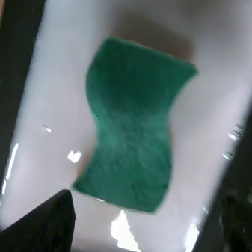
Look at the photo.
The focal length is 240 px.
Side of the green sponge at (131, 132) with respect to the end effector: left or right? Left.
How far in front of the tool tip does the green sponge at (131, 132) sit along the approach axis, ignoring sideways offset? Approx. 7.6 centimeters.
